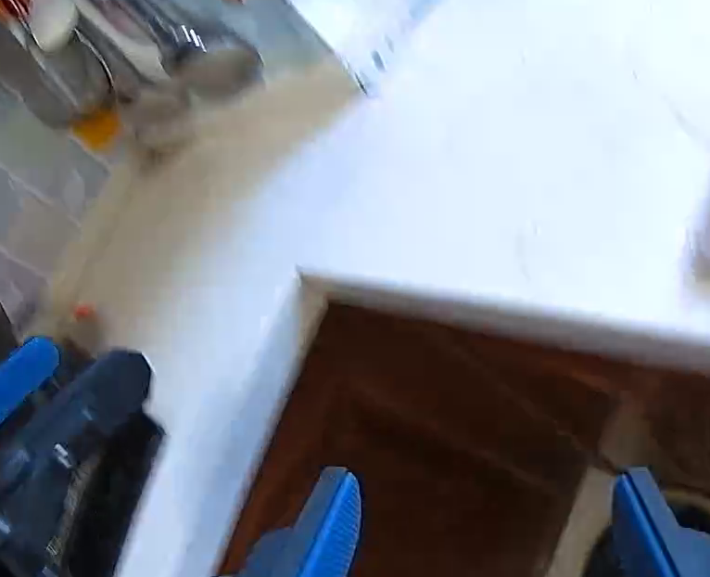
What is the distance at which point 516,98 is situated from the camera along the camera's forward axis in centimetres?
35.8

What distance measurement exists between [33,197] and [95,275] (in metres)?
0.16

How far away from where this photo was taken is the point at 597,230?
0.870 feet

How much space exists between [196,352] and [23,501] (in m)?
0.35

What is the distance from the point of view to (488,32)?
424mm

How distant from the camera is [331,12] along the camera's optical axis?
46.9cm

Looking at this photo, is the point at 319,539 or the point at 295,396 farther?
the point at 295,396

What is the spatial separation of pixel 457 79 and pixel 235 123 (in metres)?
0.33

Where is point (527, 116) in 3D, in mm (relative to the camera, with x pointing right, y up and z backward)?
(107, 112, -342)

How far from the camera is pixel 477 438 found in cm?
63.7

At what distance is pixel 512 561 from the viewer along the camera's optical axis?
2.436ft

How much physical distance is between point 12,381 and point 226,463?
0.22 m

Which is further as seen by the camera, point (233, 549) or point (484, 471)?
point (484, 471)

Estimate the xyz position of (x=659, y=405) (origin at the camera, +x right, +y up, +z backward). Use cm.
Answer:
(21.4, -8.3, -35.6)

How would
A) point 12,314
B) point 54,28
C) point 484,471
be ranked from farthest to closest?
point 12,314 → point 484,471 → point 54,28

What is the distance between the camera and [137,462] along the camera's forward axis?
0.44 metres

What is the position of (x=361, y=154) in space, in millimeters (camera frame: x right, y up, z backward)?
(3, 105, -441)

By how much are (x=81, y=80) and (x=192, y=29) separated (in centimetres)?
17.9

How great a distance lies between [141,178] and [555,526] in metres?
0.87

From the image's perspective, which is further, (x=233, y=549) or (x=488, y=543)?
(x=488, y=543)

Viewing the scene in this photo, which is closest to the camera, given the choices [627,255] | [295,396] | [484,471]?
[627,255]

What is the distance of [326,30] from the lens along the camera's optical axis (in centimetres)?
47.0

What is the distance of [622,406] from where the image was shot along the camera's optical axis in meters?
0.41
